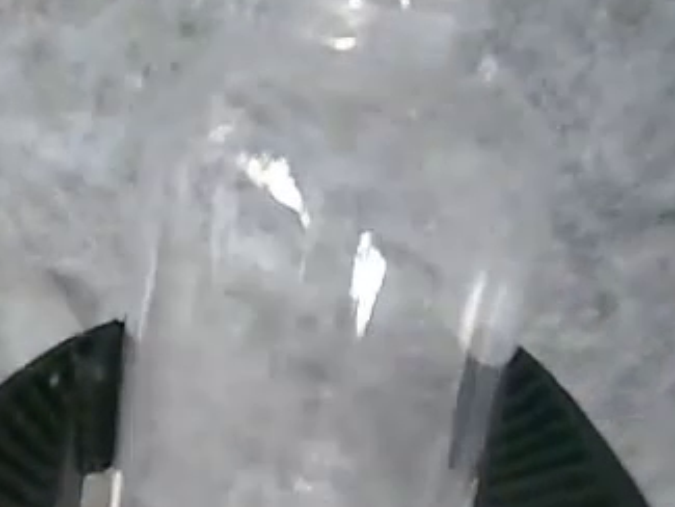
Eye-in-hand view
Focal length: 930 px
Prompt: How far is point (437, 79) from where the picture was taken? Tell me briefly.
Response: 14.5 cm from the camera.

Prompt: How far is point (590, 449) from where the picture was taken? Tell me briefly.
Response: 11.0 cm from the camera.

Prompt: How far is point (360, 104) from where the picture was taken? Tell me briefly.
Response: 14.5 cm from the camera.

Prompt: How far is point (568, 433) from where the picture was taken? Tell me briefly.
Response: 11.3 cm from the camera.

